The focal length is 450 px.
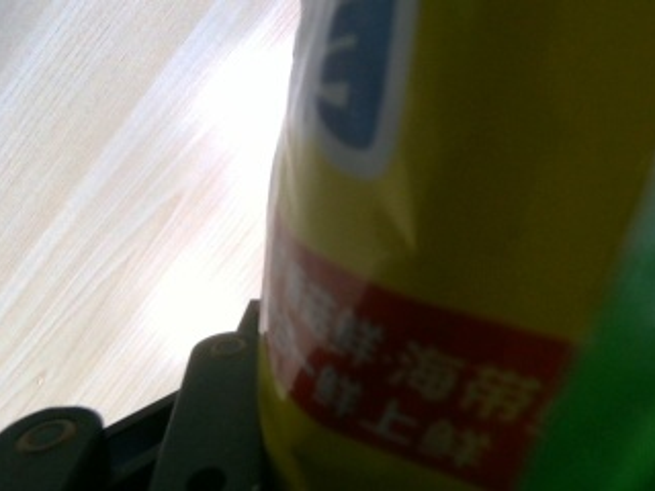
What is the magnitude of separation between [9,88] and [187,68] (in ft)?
0.26

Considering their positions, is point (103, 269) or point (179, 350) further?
point (179, 350)

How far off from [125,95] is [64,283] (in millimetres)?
116

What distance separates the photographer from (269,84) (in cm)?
27.9

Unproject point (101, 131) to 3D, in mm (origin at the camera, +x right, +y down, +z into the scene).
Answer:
(-105, -53, 212)

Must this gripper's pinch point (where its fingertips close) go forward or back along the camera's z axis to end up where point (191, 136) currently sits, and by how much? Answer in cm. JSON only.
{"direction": "forward", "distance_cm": 14.5}

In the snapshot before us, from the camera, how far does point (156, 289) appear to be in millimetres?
328

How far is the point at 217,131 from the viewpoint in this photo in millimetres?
274

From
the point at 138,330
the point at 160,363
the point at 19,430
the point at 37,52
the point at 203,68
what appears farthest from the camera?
the point at 160,363

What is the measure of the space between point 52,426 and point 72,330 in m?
0.25

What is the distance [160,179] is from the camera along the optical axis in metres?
0.26

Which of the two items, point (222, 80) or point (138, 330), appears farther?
point (138, 330)

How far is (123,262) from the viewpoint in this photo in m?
0.28

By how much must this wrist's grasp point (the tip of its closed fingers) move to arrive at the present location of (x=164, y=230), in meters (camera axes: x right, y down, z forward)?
(-0.119, -0.016, 0.181)

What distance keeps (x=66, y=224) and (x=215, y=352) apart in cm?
18.8

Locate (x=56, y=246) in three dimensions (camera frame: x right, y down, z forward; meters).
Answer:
(-0.140, 0.001, 0.235)

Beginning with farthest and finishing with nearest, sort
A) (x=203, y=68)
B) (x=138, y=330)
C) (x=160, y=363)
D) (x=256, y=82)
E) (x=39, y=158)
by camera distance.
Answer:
(x=160, y=363) > (x=138, y=330) > (x=256, y=82) > (x=203, y=68) > (x=39, y=158)

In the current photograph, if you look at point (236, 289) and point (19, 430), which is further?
point (236, 289)

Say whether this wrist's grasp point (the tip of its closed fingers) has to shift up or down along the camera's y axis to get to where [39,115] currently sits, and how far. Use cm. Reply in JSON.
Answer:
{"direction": "up", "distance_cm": 6.0}

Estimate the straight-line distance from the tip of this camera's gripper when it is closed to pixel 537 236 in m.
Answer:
0.07

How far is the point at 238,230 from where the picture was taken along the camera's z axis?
0.36m

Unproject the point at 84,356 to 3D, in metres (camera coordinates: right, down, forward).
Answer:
(-0.167, 0.077, 0.313)

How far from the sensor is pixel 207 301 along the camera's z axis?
39.8 cm

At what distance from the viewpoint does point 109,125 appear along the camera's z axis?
21.3cm

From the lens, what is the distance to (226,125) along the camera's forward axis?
276 mm

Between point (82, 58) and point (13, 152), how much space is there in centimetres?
4.8

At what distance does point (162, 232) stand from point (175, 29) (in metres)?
0.13
